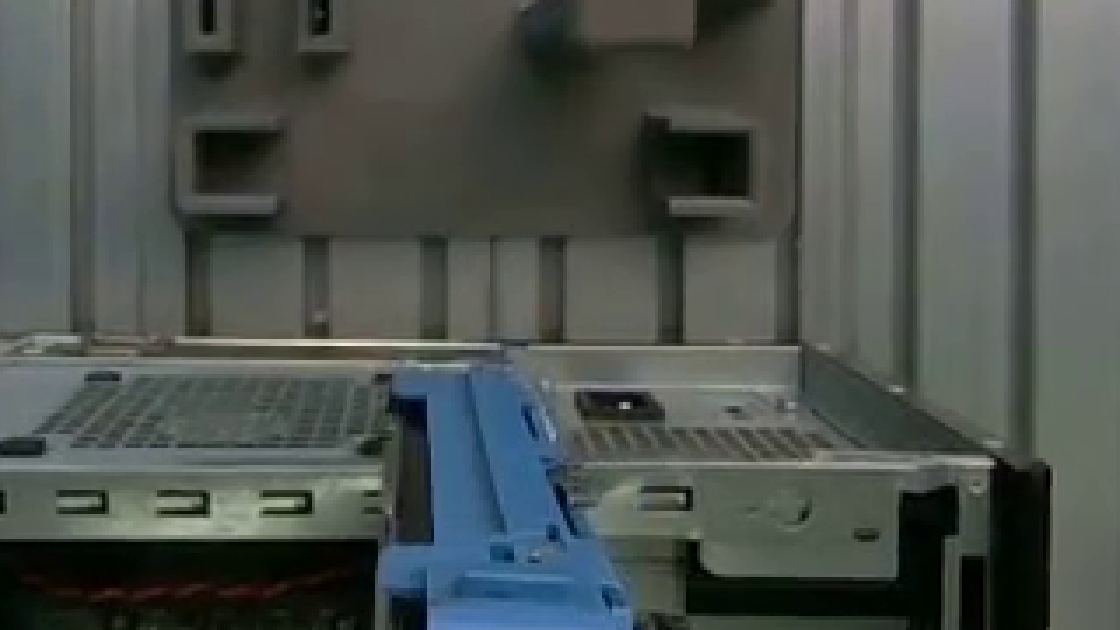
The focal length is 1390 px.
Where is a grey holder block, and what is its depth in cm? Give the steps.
Position in the image: (222, 155)
Endpoints: (229, 117), (229, 222)
Size in the image = 222 − 117 = 105 px
Actual size ≈ 3.3 cm
Distance from the camera = focal length × actual size ÷ size in the image = 1390 × 3.3 ÷ 105 = 43.7 cm
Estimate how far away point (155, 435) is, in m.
0.324
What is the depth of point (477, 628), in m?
0.130
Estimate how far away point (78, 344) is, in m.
0.438
